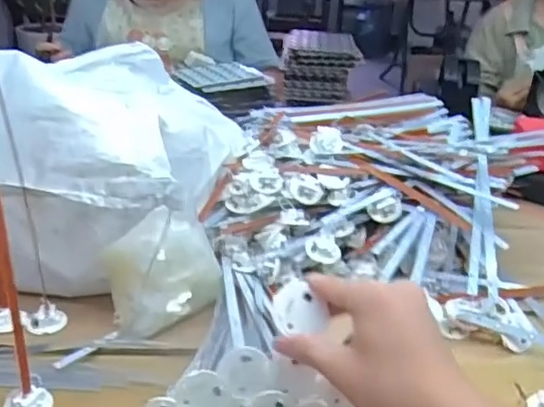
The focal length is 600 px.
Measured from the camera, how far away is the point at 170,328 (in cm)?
62.5

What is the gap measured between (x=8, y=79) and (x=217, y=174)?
0.840ft

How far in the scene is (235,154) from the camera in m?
0.79

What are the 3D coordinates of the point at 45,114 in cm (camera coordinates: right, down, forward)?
(-21.5, -8.5, 57.6)

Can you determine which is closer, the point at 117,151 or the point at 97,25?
the point at 117,151

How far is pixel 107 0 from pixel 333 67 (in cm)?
75.7

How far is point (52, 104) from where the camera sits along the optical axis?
1.839 feet

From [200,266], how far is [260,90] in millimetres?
651

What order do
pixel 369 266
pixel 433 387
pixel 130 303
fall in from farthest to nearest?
pixel 369 266, pixel 130 303, pixel 433 387

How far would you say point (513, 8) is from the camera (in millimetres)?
1636

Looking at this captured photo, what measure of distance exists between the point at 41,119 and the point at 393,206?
1.281ft

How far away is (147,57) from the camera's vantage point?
0.90m

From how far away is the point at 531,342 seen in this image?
0.61 meters

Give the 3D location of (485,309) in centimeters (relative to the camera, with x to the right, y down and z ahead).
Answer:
(22.3, 11.1, 63.1)

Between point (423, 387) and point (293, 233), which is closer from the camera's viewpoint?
point (423, 387)

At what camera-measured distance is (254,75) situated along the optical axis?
3.974 feet

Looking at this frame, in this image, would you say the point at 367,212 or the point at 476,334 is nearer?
the point at 476,334

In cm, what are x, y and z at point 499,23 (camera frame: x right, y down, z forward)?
(61.0, -48.4, 161.9)

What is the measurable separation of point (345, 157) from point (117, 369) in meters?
0.37

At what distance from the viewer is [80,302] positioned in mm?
673

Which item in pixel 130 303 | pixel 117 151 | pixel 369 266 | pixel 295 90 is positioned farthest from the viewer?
pixel 295 90

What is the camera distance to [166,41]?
148.8cm

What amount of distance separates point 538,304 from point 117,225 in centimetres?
46.2
